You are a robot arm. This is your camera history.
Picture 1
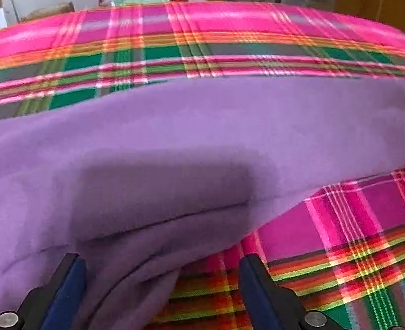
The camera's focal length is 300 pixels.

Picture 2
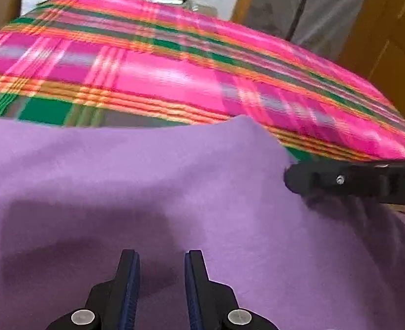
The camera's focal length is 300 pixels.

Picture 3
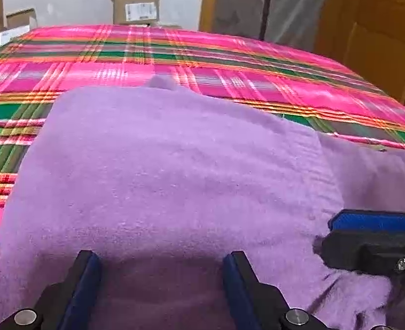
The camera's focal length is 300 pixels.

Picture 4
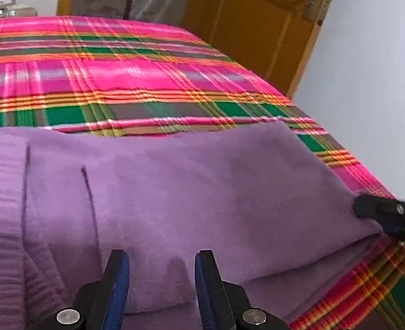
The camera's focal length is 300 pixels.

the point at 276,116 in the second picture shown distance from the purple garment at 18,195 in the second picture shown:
26 cm
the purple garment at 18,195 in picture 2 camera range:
12 cm
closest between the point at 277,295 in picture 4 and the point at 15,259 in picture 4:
the point at 15,259 in picture 4
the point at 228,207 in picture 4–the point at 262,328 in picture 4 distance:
12 cm
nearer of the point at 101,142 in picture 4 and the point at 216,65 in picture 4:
the point at 101,142 in picture 4
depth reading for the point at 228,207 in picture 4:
20 cm
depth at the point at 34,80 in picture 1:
24 cm
